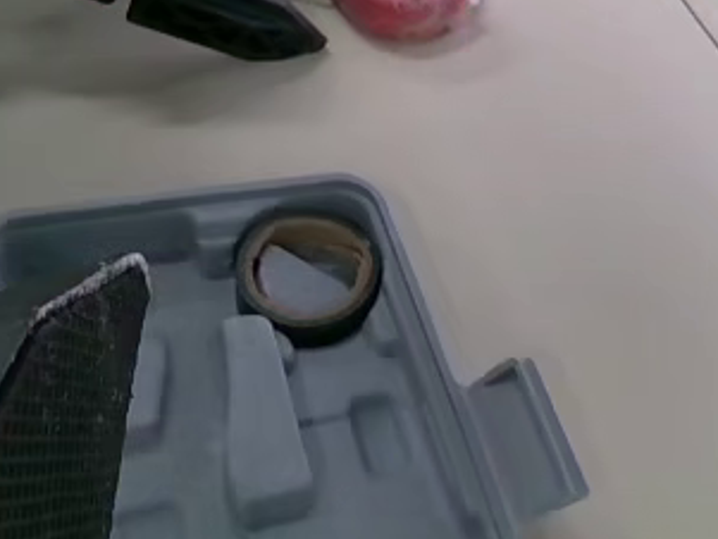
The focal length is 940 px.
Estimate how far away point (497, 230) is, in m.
0.32
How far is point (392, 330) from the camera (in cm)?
27.4
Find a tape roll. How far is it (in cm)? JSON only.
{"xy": [306, 265], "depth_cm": 28.3}
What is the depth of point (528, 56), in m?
0.38
